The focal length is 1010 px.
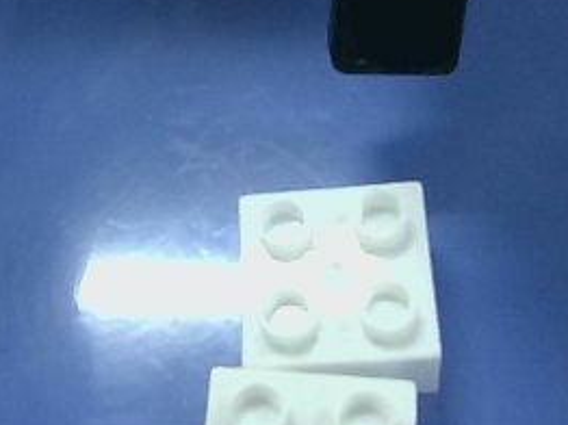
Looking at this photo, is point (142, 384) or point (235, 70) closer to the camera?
point (142, 384)

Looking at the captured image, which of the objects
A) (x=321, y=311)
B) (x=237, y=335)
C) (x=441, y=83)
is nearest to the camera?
(x=321, y=311)

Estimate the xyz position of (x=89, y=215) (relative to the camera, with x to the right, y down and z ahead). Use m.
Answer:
(-0.039, 0.001, 0.202)

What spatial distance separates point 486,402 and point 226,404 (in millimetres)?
50

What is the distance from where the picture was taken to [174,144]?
0.21 meters

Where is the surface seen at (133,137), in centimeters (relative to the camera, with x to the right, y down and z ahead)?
(-3.2, -1.6, 21.0)

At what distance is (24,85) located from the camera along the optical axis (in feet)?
0.72

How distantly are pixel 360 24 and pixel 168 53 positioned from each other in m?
0.07

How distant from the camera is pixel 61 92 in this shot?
0.711ft

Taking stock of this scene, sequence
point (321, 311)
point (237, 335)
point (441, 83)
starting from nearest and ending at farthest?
point (321, 311) → point (237, 335) → point (441, 83)

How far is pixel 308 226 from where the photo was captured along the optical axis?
0.565 ft

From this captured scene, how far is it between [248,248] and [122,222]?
3.9cm

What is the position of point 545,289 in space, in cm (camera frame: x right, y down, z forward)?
(4.7, 1.4, 18.6)

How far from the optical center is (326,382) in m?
0.16

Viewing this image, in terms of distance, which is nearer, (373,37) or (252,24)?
(373,37)

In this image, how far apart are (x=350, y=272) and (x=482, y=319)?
31 millimetres

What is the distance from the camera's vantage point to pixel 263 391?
15.5 centimetres

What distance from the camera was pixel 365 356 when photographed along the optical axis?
162 mm

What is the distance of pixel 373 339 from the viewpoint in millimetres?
162

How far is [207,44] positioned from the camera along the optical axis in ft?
0.72

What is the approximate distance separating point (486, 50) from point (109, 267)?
0.292 feet

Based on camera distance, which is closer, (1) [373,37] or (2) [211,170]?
(1) [373,37]
